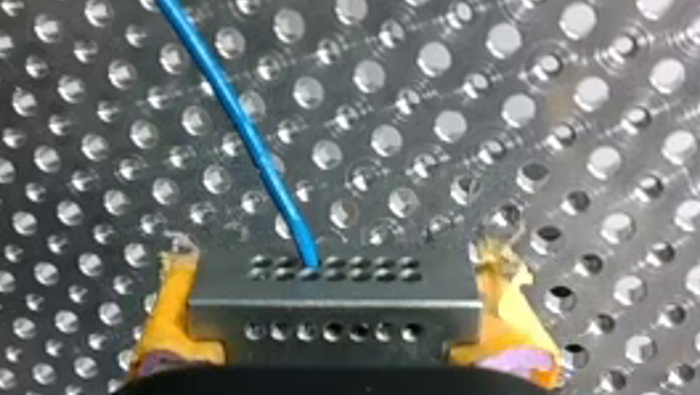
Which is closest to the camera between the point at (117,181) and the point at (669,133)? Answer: the point at (669,133)
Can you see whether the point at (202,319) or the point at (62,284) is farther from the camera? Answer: the point at (62,284)
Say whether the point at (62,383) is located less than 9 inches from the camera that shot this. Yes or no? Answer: no
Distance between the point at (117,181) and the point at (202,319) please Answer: 6.3 inches
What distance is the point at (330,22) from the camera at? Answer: 9.2 inches
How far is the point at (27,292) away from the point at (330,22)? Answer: 6.2 inches
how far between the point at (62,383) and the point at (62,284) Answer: 1.8 inches
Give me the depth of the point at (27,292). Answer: 11.7 inches
